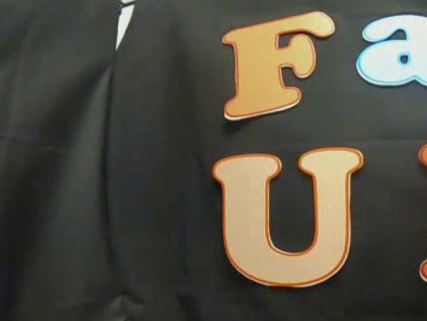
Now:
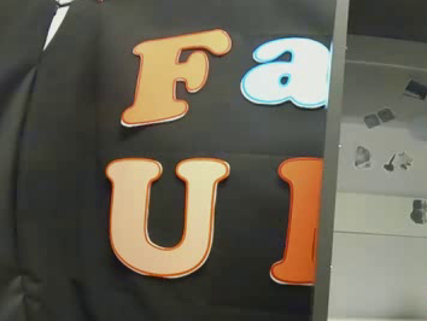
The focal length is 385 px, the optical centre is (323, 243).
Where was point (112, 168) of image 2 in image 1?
[220, 167]
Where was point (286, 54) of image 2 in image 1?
[399, 32]
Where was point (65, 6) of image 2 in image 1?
[130, 4]
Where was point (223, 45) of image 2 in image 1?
[326, 27]
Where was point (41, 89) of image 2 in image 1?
[120, 90]
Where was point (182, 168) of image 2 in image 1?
[306, 161]
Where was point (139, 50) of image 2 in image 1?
[230, 38]
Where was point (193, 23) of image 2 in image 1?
[285, 7]
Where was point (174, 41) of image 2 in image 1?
[268, 27]
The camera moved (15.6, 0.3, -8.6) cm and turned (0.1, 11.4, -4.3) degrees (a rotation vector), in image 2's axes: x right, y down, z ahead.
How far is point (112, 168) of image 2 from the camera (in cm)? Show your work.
Match in image 1: (220, 167)
Lens distortion: too large to triangulate
Depth by eye ≈ 84.0 cm
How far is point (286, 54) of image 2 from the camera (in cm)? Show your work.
Match in image 1: (399, 32)
Lens distortion: too large to triangulate
Depth by eye ≈ 87.3 cm
